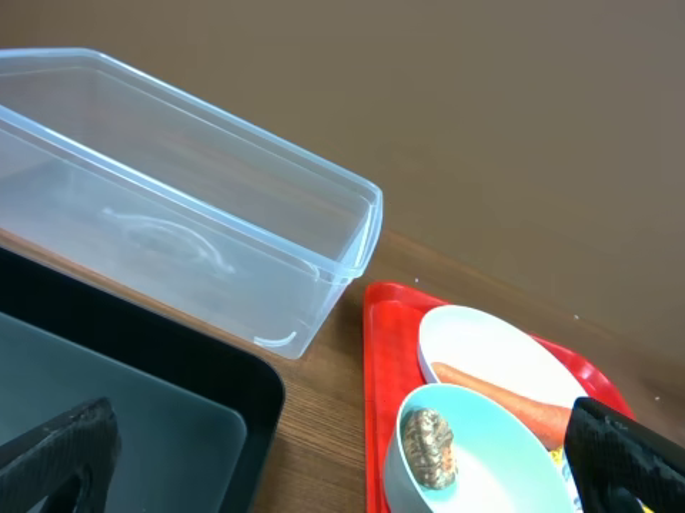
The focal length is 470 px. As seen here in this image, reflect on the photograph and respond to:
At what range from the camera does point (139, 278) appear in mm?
338

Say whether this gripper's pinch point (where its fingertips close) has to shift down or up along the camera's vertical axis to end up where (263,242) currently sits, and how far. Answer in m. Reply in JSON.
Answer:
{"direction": "up", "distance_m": 0.042}

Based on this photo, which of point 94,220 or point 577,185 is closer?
point 94,220

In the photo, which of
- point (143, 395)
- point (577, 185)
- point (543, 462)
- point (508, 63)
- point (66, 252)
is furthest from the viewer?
point (577, 185)

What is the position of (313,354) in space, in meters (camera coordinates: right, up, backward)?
(-0.023, -0.077, -0.366)

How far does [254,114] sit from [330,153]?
106 millimetres

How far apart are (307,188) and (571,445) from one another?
1.259ft

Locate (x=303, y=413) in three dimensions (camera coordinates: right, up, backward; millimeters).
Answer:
(-26, -107, -313)

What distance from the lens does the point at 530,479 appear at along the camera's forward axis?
30.2 cm

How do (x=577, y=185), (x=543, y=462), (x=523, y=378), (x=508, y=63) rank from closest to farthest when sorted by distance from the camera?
(x=543, y=462)
(x=523, y=378)
(x=508, y=63)
(x=577, y=185)

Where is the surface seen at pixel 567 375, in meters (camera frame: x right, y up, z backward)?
(0.224, -0.119, -0.456)

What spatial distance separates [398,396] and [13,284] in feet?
0.890

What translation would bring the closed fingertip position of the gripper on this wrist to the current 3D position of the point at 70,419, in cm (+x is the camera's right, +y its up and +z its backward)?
(-4.8, 0.5, 1.4)

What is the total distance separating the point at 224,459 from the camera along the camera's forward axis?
10.28 inches

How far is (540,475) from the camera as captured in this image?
0.978 ft

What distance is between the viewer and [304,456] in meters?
0.286

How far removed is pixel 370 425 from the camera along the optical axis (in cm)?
31.9

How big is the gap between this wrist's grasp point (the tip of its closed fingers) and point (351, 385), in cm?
26.7

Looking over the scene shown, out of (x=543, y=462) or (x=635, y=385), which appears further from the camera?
(x=635, y=385)

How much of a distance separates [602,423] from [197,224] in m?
0.258

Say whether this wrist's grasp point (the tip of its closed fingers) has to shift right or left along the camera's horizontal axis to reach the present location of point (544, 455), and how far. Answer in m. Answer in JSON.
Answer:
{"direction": "right", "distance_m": 0.133}

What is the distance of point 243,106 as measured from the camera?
0.578 metres

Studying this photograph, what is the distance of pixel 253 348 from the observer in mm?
343

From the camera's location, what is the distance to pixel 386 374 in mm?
380

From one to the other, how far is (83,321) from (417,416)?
214 millimetres

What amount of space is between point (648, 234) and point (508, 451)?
0.423 metres

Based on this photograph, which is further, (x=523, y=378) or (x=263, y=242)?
(x=523, y=378)
